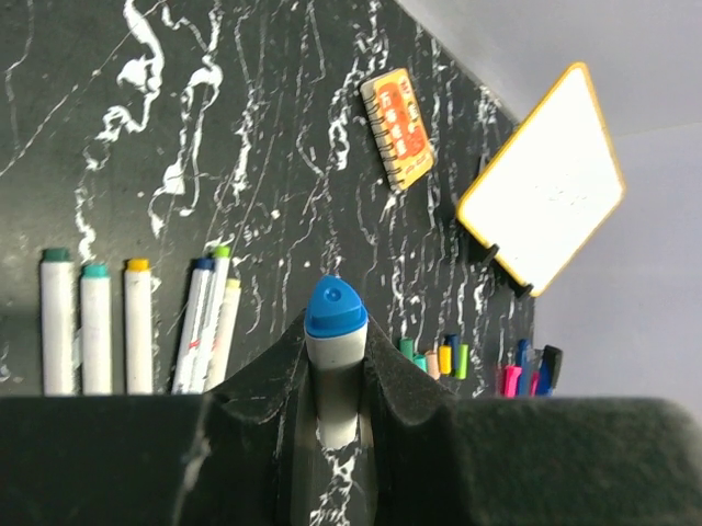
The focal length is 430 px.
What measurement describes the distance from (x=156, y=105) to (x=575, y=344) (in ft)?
2.448

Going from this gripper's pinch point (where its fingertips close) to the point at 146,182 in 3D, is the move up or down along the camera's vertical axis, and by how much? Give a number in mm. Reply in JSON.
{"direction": "up", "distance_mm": 67}

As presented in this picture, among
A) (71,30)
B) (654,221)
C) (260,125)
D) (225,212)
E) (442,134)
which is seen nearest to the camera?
(71,30)

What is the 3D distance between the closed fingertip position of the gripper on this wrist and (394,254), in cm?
28.9

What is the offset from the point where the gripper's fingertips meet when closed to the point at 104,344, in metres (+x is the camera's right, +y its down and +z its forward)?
(-0.120, 0.022, 0.069)

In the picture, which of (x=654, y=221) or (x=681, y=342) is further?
(x=654, y=221)

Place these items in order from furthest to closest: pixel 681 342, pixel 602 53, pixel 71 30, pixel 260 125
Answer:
pixel 681 342
pixel 602 53
pixel 260 125
pixel 71 30

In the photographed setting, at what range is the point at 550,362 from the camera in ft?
2.186

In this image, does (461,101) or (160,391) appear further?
(461,101)

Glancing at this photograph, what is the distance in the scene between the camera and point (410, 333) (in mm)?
452

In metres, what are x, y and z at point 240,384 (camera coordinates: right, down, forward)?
(-0.020, 0.023, 0.083)

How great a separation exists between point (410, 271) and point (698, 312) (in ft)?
1.668

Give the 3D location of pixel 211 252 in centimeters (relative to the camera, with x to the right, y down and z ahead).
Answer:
(-8.5, -0.9, 27.6)

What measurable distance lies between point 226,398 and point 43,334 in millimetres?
181

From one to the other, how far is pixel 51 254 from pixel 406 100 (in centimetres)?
34.5

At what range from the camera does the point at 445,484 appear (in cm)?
3.5

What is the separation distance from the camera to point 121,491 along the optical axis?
0.029m

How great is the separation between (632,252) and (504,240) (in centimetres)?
32.5

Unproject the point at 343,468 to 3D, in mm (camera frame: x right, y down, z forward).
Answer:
(1, 176, 372)

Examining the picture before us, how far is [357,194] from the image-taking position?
1.273 ft

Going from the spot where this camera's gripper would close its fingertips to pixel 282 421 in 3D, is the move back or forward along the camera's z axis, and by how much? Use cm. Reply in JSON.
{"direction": "back", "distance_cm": 8.8}

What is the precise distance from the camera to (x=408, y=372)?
0.090 meters

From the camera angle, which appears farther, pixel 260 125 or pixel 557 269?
pixel 557 269

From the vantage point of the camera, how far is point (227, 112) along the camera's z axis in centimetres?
28.6

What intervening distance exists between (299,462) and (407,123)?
40.3 cm

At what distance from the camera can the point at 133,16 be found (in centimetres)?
24.0

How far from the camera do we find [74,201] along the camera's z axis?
0.217 metres
